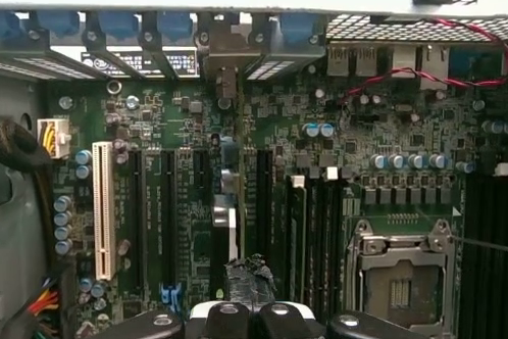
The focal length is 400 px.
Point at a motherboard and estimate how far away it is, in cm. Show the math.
Pixel: (186, 176)
Endpoints: (54, 189), (465, 194)
Span in the image = √((465 - 54)² + (194 - 189)²) = 411 px
Physical span ≈ 27.4 cm
Depth = focal length · physical span / span in the image = 400 · 27.4 / 411 = 26.7 cm
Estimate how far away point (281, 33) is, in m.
0.149
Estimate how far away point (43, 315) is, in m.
0.233
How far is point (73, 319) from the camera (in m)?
0.254
